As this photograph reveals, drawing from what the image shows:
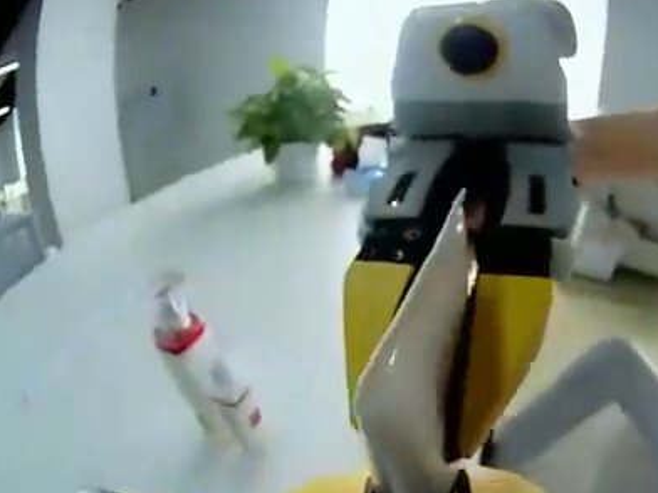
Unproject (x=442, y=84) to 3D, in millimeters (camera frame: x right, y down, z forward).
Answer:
(43, -70, 134)

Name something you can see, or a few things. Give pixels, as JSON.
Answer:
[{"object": "tube", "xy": [420, 359]}]

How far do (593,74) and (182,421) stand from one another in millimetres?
2411

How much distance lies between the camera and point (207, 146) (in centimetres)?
280.8

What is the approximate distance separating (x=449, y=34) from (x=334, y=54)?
2429 millimetres

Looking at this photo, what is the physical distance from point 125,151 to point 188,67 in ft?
3.216

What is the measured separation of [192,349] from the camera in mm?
248

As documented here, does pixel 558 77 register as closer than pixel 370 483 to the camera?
No

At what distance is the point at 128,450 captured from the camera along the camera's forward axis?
287 mm

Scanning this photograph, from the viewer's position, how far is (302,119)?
931 millimetres

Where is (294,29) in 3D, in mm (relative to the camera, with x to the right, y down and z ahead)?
(-328, -1574, 2223)

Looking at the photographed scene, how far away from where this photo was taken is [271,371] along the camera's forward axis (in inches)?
14.90

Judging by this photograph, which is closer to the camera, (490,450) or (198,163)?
(490,450)

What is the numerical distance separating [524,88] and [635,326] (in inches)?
73.99

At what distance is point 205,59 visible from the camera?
2484mm

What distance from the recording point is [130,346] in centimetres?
43.9

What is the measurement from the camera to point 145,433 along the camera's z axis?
30.7 cm

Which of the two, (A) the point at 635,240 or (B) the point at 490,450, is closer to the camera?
(B) the point at 490,450
